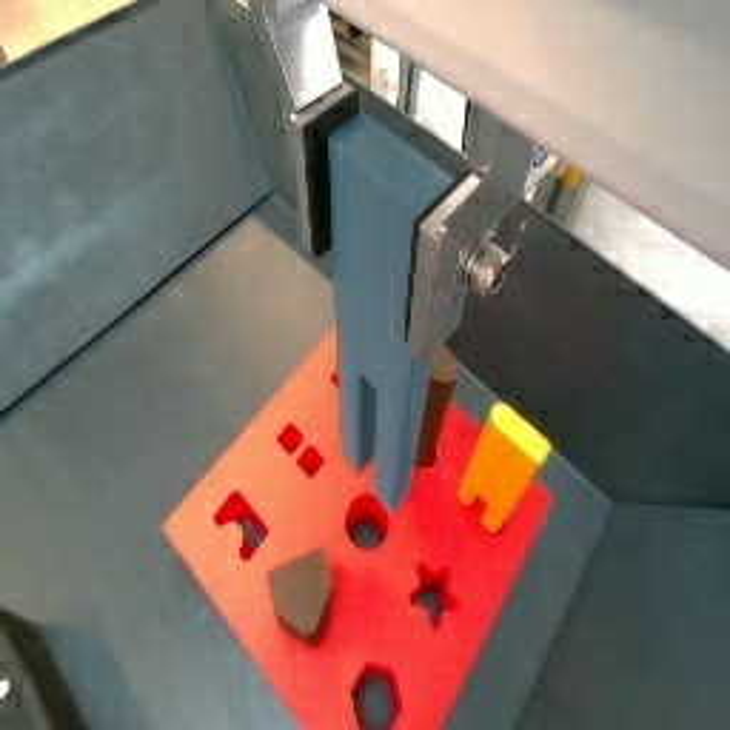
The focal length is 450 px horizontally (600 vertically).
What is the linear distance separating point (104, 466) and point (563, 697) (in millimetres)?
430

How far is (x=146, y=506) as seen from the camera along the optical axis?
415 millimetres

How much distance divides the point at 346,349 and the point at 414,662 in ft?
0.723

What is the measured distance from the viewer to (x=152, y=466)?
43.1 cm

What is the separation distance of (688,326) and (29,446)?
589mm

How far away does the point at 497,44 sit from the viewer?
0.236ft

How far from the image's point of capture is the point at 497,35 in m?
0.072

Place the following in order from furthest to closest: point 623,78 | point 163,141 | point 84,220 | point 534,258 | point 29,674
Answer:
1. point 163,141
2. point 84,220
3. point 534,258
4. point 29,674
5. point 623,78

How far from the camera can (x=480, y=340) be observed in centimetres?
46.8

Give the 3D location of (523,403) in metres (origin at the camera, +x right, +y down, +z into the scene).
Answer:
(0.172, 0.030, 0.458)

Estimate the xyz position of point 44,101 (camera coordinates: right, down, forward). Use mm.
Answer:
(-327, -207, 461)

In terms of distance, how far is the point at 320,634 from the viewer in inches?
12.41

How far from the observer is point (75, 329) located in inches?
18.82

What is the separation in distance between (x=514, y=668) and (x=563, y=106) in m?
0.382

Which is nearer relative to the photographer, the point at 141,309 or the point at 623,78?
the point at 623,78

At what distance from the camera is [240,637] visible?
1.060ft

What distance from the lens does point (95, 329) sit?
1.602ft

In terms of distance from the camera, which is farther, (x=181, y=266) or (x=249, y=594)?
(x=181, y=266)

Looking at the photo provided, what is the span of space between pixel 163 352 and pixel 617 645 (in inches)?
18.55

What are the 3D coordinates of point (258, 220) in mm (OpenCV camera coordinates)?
(-128, -141, 579)

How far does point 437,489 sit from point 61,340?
408 mm

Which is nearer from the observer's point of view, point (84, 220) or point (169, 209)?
point (84, 220)

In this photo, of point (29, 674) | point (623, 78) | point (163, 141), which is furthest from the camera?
point (163, 141)
